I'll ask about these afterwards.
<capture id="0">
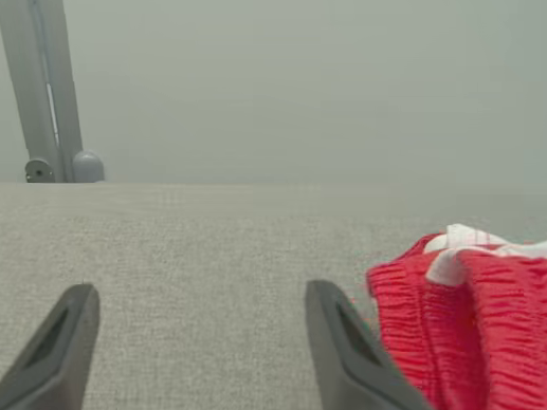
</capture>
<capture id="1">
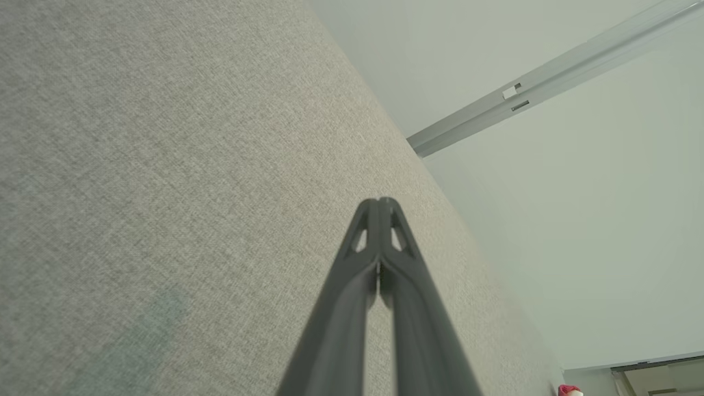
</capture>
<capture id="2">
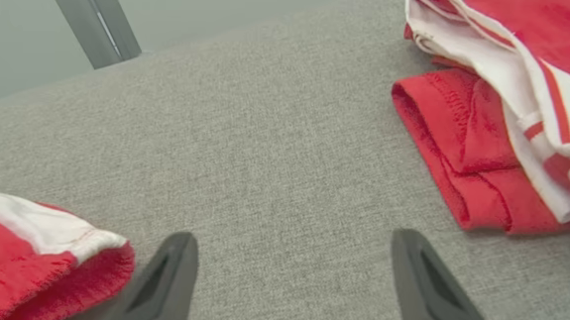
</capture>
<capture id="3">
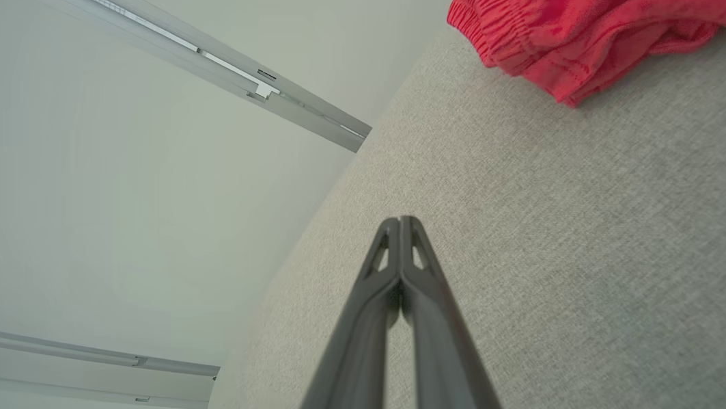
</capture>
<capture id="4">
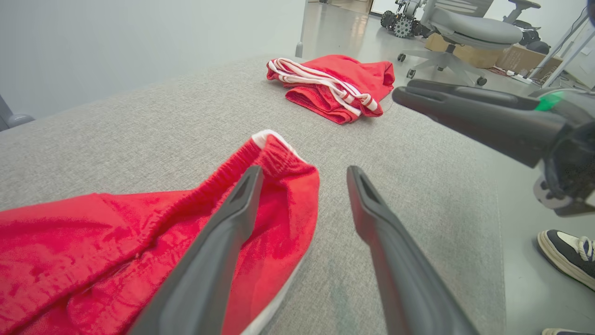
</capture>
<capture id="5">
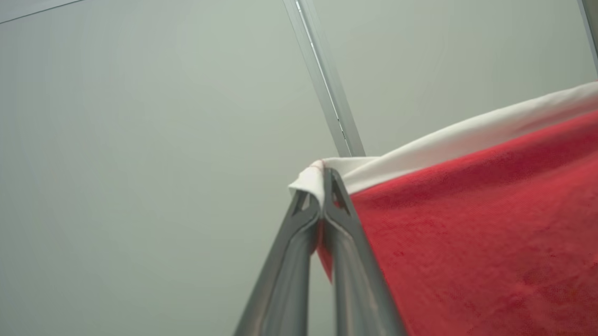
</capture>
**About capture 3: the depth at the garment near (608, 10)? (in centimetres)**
12.1 centimetres

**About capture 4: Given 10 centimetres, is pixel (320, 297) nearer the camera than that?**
no

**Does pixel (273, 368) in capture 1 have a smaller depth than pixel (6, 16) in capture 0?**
yes

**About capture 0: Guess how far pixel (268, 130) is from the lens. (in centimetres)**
63.4 centimetres

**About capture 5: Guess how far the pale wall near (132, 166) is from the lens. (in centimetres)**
54.6 centimetres

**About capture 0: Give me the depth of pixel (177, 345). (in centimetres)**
22.7 centimetres

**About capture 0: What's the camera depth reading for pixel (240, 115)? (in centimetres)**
62.1 centimetres

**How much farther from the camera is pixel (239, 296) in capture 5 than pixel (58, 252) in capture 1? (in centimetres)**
49.2 centimetres

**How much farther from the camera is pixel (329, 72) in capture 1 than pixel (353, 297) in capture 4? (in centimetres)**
17.1 centimetres

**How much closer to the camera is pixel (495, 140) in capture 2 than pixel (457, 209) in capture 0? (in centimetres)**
18.1 centimetres

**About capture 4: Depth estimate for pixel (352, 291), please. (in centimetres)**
13.9 centimetres

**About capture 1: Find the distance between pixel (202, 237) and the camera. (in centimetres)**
15.7 centimetres

